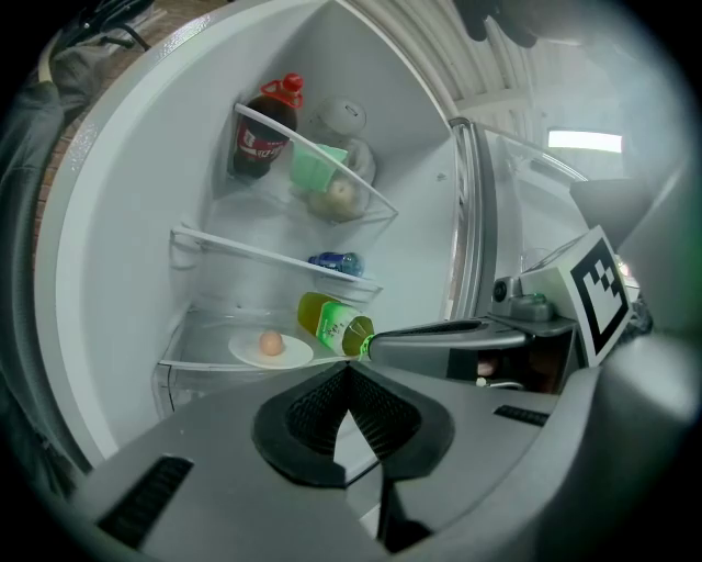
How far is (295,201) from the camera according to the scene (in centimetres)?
50.7

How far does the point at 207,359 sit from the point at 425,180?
58.1cm

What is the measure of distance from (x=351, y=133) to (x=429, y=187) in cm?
26.8

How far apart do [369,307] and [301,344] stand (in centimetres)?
19.4

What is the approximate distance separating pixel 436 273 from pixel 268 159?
44.3cm

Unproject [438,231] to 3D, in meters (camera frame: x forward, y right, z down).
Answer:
(0.328, 0.195, -0.112)

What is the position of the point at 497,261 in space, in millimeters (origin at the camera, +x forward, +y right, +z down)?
(237, 265, -36)

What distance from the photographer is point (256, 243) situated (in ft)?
1.465

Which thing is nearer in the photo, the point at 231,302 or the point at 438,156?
the point at 438,156

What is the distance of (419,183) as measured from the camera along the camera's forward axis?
1.226 feet

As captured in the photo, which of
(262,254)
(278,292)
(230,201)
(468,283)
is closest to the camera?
(262,254)

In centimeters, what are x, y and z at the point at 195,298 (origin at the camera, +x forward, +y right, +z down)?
(34.7, -40.9, 4.3)

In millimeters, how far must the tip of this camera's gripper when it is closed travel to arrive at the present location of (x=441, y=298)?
259

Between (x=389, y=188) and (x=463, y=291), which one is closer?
(x=463, y=291)

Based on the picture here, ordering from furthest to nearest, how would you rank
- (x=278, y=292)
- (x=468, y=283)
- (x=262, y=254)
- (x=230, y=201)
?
(x=278, y=292) → (x=230, y=201) → (x=468, y=283) → (x=262, y=254)

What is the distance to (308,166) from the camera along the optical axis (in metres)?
0.291

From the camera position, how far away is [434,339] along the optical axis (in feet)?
0.311

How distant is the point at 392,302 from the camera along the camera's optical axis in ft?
1.263

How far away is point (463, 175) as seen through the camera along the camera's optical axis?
291mm

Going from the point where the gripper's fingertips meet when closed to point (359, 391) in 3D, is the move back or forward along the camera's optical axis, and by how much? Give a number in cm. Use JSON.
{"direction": "back", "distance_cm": 2.1}

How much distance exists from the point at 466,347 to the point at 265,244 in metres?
0.525

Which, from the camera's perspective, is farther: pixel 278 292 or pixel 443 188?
pixel 278 292

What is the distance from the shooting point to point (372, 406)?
78 mm

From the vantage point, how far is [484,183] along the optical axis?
0.255m

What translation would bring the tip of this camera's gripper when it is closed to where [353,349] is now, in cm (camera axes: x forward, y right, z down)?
(20.4, 0.1, 8.1)

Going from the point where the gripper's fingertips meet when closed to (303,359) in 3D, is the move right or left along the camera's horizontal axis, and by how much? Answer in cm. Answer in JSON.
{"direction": "left", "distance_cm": 9.0}

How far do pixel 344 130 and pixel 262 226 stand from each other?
368 mm
